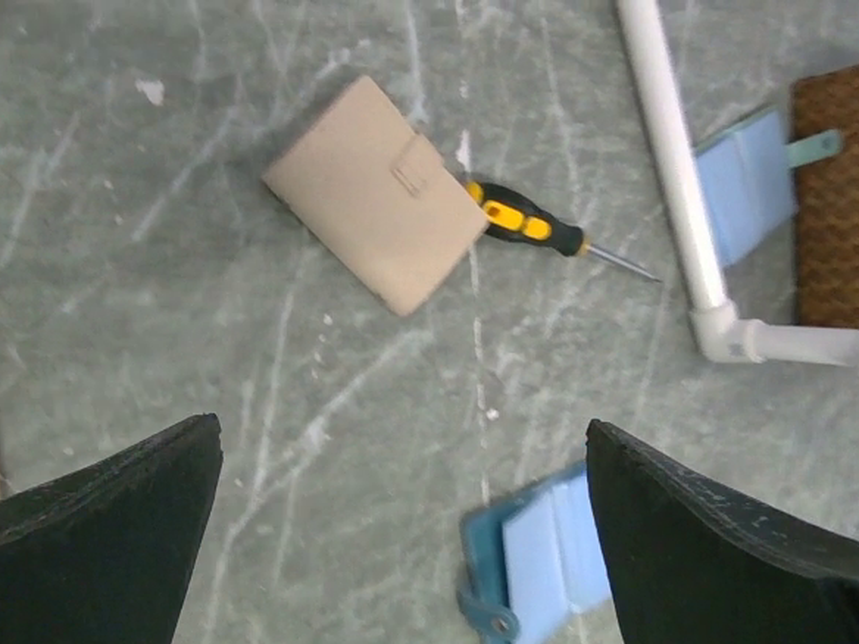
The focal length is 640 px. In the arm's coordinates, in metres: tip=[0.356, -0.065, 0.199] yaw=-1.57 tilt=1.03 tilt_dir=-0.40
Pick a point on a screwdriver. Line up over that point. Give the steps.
Screwdriver: pixel (525, 224)
Where the gripper would land: (201, 396)
Offset right in the picture ≈ 0.179 m
Offset up in the picture ≈ 0.102 m
Picture right, in the arm's axes = (cos(yaw), sin(yaw)) = (cos(-1.57), sin(-1.57)) = (0.001, -1.000)
Picture up, in the arm's axes = (-sin(yaw), cos(yaw)) = (1.000, 0.001)
Move = offset right × picture right + offset up × picture up = 0.179 × (0.001, -1.000) + 0.102 × (1.000, 0.001) = (0.102, -0.179) m
New position = tip + move = (0.356, -0.065) + (0.102, -0.179) = (0.458, -0.244) m
Length of the move = √(0.102² + (-0.179)²) = 0.206 m
Lined up to begin with (within 0.02 m)? 0.206 ≥ 0.02, so no
